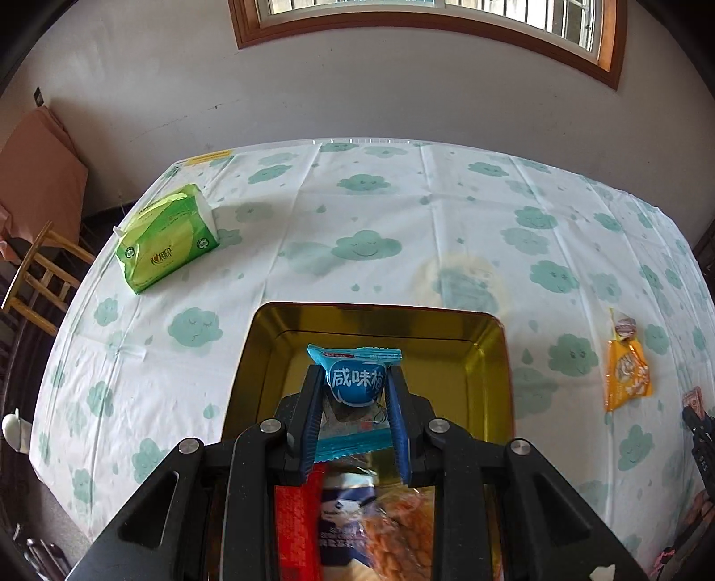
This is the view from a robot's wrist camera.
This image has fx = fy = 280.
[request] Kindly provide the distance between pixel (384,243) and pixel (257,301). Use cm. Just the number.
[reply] 14.2
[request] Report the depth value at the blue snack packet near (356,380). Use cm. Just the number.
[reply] 10.7
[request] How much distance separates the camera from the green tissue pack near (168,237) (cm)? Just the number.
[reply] 25.6
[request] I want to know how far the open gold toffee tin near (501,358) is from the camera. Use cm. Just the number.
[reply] 16.2
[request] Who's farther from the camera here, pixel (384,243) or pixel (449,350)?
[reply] pixel (384,243)
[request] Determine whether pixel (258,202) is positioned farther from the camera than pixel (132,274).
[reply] Yep
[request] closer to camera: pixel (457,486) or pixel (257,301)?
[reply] pixel (457,486)
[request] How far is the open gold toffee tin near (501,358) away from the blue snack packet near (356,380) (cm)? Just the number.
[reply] 11.1
